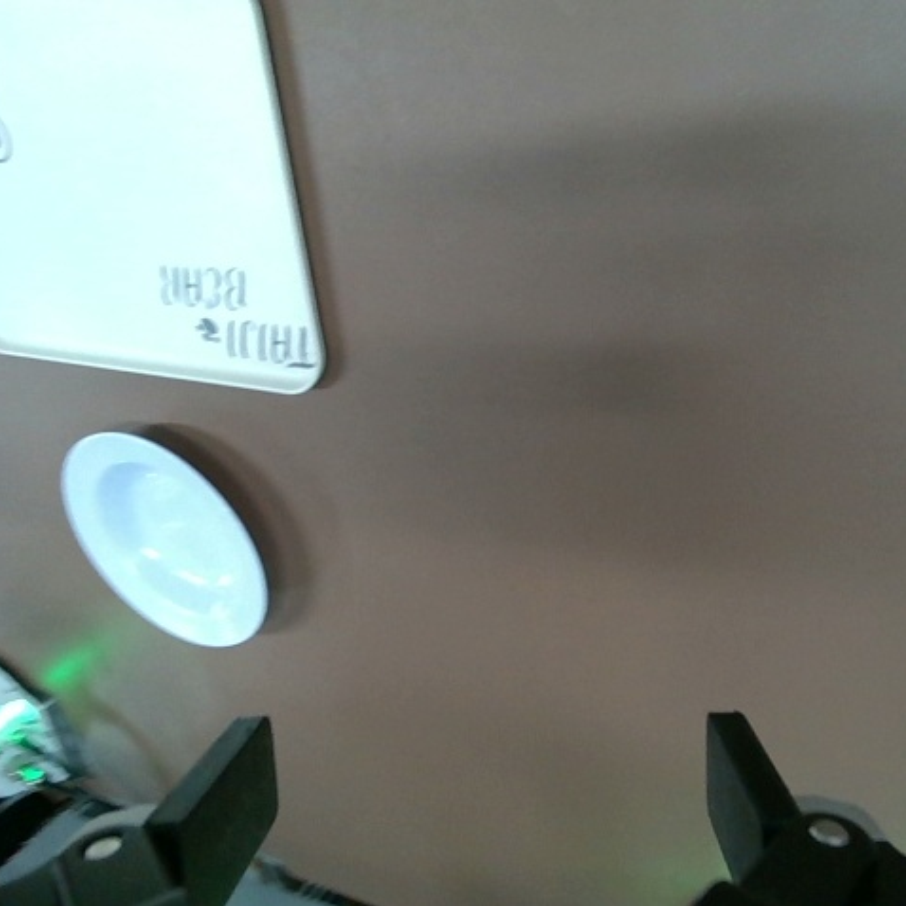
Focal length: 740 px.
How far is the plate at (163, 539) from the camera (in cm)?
62.8
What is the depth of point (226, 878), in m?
0.124
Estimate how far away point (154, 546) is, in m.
0.683
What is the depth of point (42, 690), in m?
0.969
